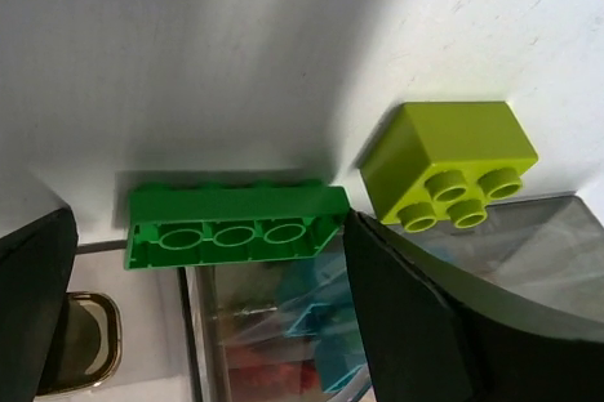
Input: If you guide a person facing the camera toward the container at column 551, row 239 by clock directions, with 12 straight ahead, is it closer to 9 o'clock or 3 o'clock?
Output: 9 o'clock
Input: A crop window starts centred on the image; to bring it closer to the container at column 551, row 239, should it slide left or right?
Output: right
